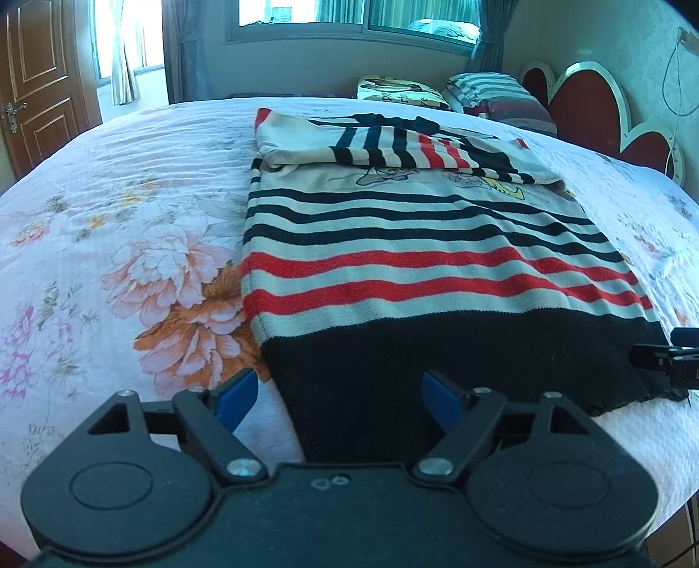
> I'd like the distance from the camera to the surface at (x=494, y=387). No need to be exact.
0.17 meters.
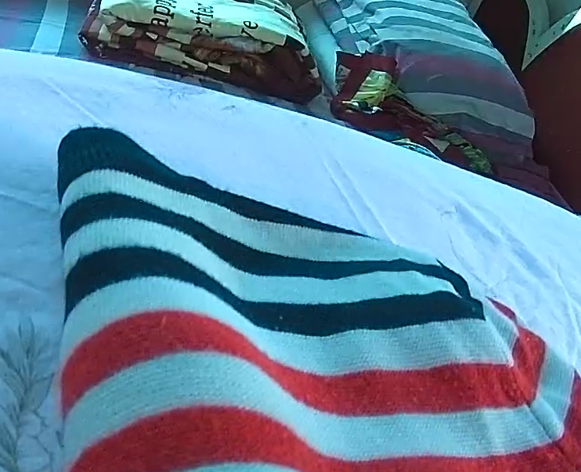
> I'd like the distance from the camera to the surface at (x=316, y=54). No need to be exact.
1.46 meters.
